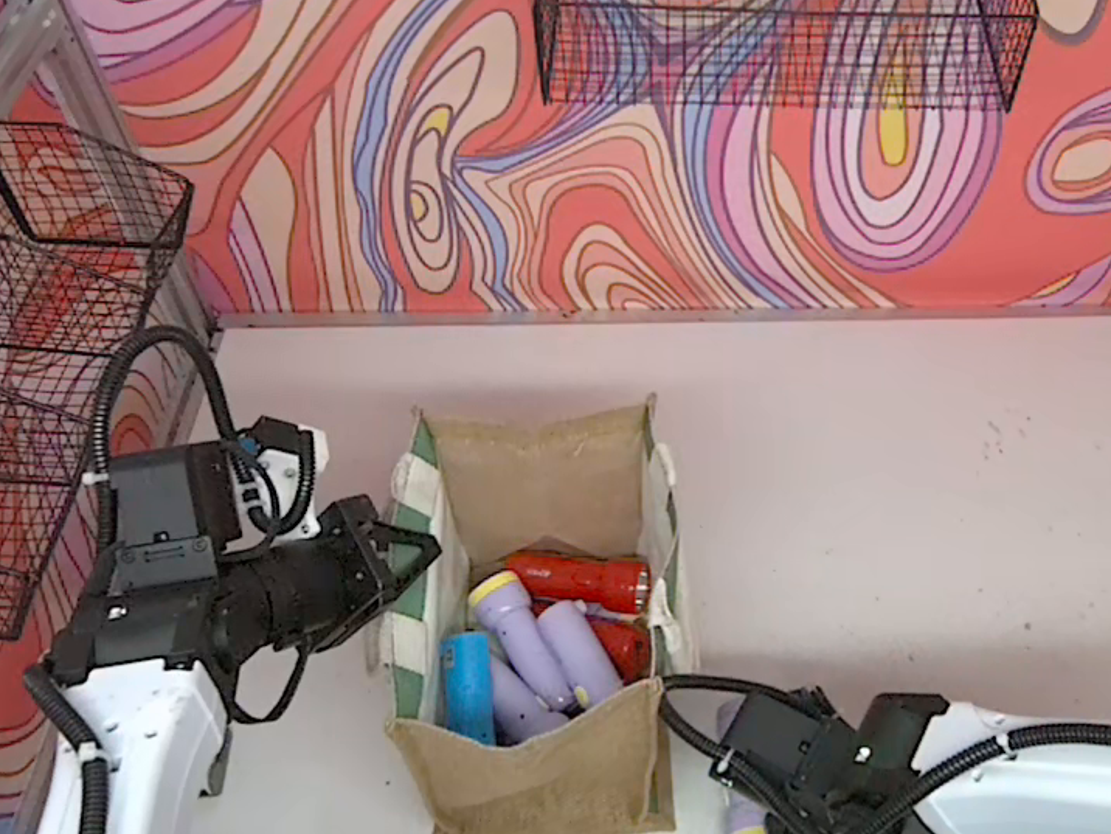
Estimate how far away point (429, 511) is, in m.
0.816
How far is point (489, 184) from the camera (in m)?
1.139
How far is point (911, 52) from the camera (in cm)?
103.4
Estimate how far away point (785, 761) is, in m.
0.678
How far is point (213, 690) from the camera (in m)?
0.552
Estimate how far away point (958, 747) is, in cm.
59.4
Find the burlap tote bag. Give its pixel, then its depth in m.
(534, 665), 0.897 m
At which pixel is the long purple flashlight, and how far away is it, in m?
(560, 640), 0.886 m
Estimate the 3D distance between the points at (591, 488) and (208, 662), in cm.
37.4
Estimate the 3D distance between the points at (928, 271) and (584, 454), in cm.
52.8
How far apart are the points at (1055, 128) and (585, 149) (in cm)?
45.5
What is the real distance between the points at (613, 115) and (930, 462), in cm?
45.0
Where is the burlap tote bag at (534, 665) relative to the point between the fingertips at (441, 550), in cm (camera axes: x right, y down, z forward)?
5.1, 10.1, 10.2
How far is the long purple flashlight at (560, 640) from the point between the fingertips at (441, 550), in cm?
14.2
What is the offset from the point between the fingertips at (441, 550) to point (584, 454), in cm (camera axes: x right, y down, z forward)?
9.3, -6.6, 6.6
